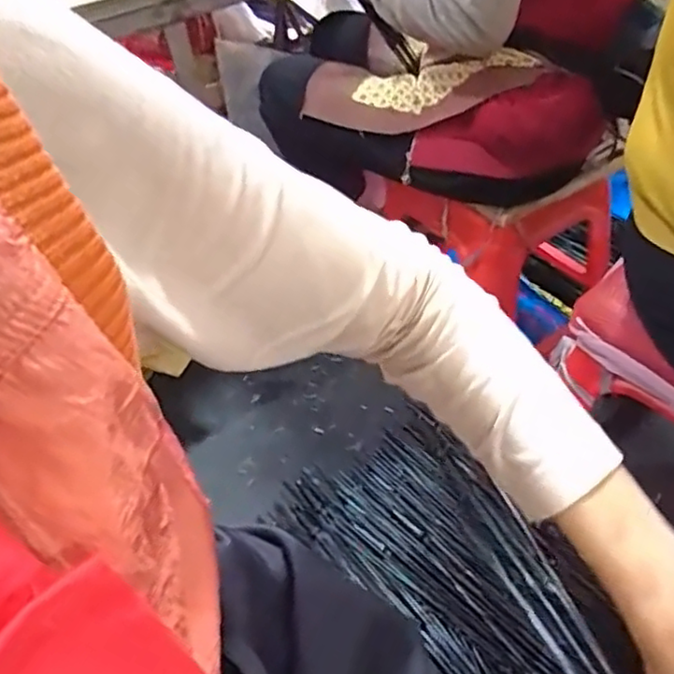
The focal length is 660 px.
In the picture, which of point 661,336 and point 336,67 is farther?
point 336,67

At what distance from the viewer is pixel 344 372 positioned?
1356 mm

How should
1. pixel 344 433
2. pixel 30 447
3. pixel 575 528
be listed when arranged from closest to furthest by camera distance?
1. pixel 30 447
2. pixel 575 528
3. pixel 344 433

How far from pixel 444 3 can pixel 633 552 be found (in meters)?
0.618

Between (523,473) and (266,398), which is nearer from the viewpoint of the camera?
(523,473)

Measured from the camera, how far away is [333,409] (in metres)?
1.301

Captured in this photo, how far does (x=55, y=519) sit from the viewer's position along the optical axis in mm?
170

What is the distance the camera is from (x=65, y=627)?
6.20 inches

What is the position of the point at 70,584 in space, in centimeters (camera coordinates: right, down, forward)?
(-5.7, 5.3, 15.5)

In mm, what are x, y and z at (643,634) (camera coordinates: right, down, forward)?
(158, 152, 334)

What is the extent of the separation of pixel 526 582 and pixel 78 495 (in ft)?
2.818

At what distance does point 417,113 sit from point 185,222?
0.748 m

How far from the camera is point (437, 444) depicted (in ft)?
3.418

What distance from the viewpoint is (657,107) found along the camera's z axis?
0.591 metres

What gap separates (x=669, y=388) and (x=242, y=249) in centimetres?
62.7

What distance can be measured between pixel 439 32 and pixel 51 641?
0.736 m

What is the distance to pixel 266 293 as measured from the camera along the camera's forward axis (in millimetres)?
285

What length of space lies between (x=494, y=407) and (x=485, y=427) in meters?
0.018

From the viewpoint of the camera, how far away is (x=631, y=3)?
2.838ft

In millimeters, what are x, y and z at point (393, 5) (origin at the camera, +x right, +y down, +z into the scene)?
(68, -403, 763)

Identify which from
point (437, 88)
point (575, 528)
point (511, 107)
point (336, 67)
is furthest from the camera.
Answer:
point (336, 67)

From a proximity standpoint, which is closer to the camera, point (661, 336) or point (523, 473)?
point (523, 473)

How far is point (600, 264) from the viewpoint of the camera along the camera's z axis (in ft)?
3.846
